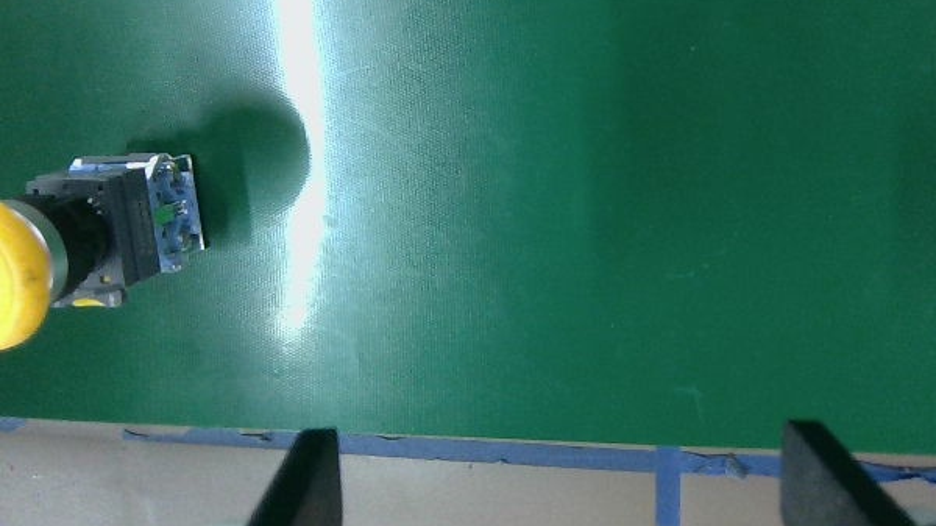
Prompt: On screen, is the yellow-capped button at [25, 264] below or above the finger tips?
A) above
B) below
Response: A)

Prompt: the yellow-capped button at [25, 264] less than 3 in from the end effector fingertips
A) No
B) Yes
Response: A)

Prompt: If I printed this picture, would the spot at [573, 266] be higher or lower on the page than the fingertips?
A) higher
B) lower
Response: A)

